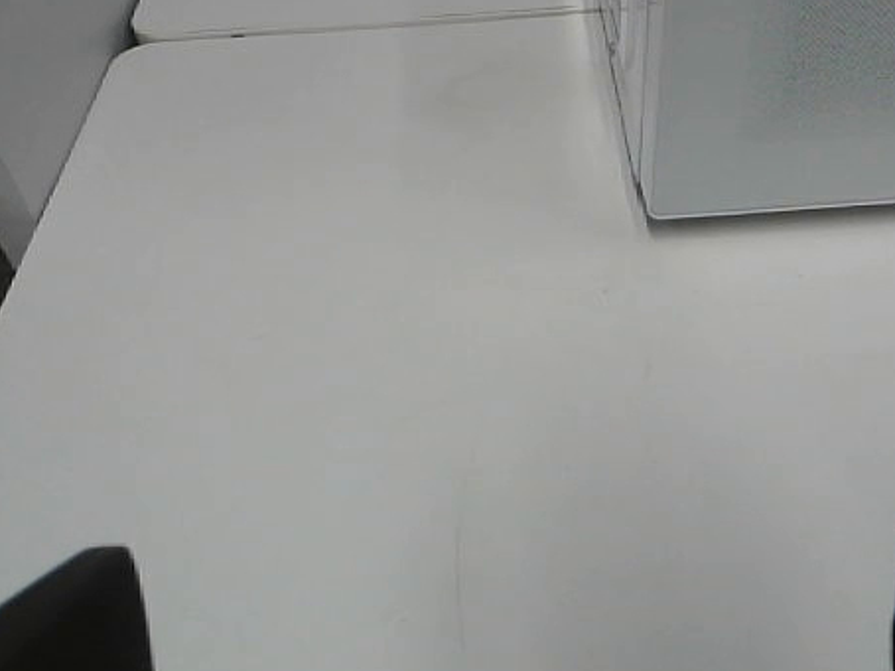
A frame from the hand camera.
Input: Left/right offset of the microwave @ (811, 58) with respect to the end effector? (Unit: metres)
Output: right by 0.141 m
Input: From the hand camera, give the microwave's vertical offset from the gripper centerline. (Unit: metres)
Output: up by 0.035 m
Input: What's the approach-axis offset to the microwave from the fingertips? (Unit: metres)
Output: 0.357 m
